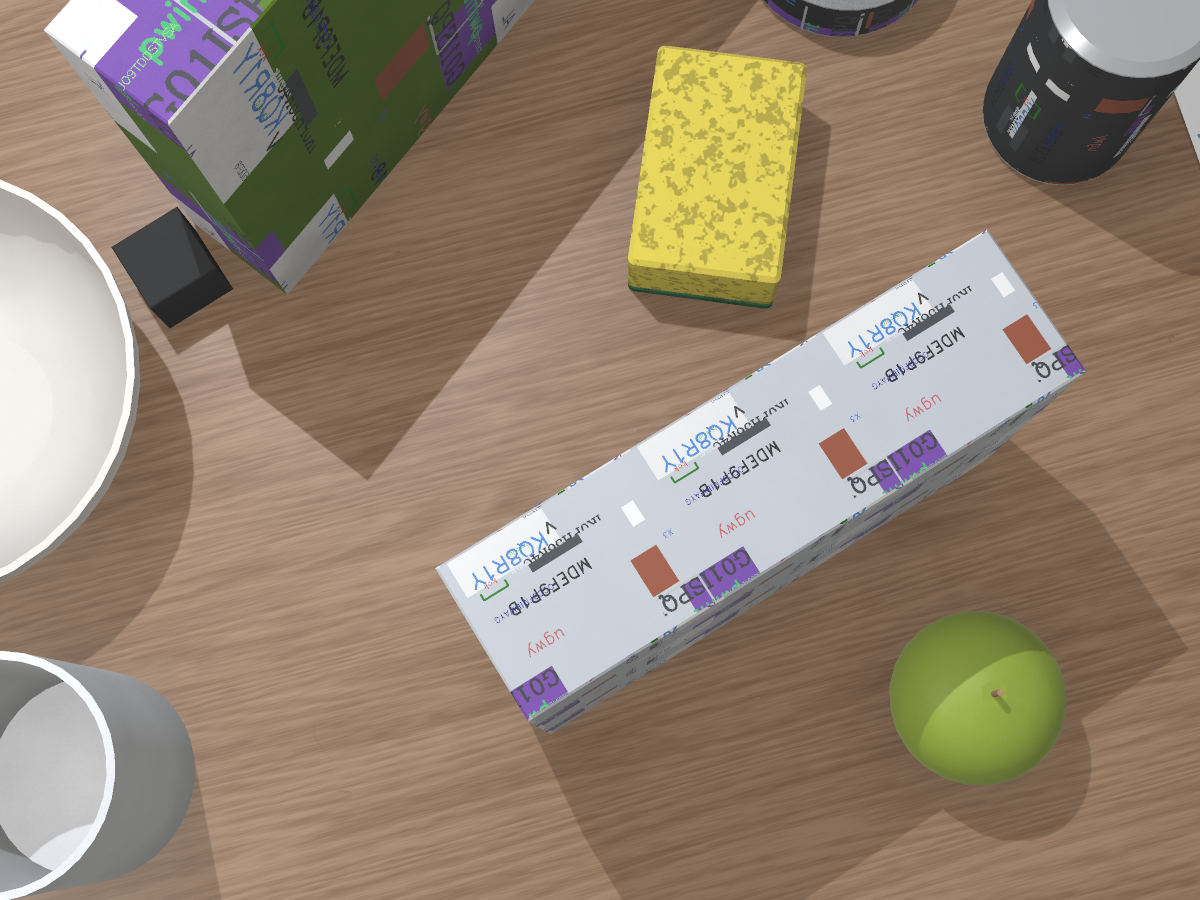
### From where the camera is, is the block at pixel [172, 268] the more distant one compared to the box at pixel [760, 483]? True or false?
true

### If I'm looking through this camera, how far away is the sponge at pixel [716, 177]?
The sponge at pixel [716, 177] sits about 688 millimetres away.

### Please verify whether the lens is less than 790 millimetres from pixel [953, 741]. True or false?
true

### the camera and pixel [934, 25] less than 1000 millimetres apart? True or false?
true

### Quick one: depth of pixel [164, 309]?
About 699 millimetres from the camera.

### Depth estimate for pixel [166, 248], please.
Roughly 694 millimetres.

